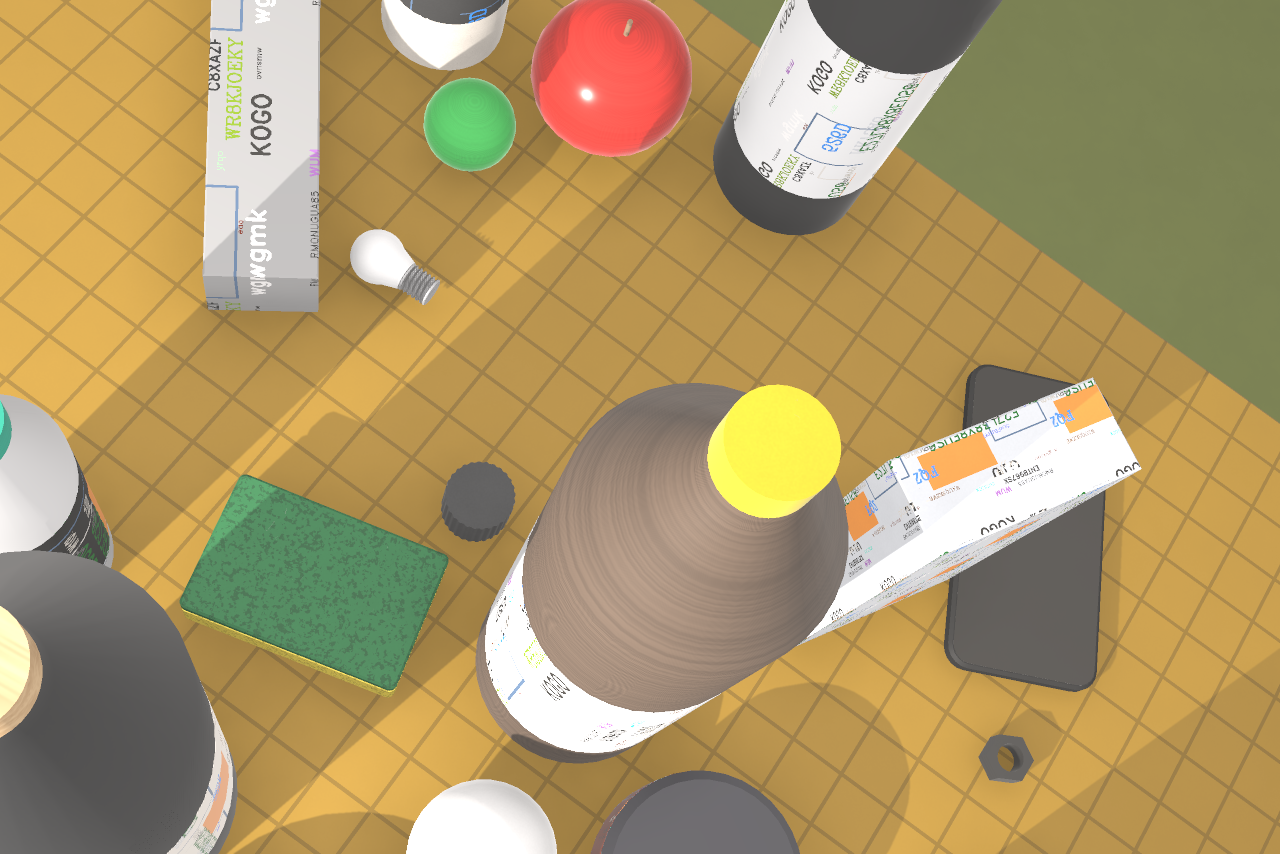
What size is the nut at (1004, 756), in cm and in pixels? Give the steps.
Real span ≈ 2.2 cm
Edges: (994, 736), (1017, 781)
Span in pixels = √((1017 − 994)² + (781 − 736)²) = 51 px
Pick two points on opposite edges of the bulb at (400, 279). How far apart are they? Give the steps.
Real span ≈ 4.2 cm
Edges: (358, 237), (425, 304)
Span in pixels = √((425 − 358)² + (304 − 237)²) = 95 px
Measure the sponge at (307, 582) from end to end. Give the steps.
Real span ≈ 9.3 cm
Edges: (208, 542), (420, 628)
Span in pixels = √((420 − 208)² + (628 − 542)²) = 229 px
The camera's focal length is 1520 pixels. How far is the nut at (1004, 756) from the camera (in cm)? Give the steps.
Distance from the camera = focal length × real span ÷ span in pixels = 1520 × 2.2 ÷ 51 = 65.6 cm
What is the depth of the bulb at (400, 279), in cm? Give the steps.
Distance from the camera = focal length × real span ÷ span in pixels = 1520 × 4.2 ÷ 95 = 67.2 cm
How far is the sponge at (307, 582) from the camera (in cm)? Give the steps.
Distance from the camera = focal length × real span ÷ span in pixels = 1520 × 9.3 ÷ 229 = 61.7 cm
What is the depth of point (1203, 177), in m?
1.70
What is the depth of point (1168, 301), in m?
1.64
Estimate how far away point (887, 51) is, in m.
0.60
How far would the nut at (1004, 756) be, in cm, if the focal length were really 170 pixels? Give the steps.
Distance from the camera = focal length × real span ÷ span in pixels = 170 × 2.2 ÷ 51 = 7.3 cm
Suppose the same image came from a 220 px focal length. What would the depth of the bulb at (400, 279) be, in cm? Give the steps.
Distance from the camera = focal length × real span ÷ span in pixels = 220 × 4.2 ÷ 95 = 9.7 cm
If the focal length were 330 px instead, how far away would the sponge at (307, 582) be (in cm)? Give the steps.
Distance from the camera = focal length × real span ÷ span in pixels = 330 × 9.3 ÷ 229 = 13.4 cm
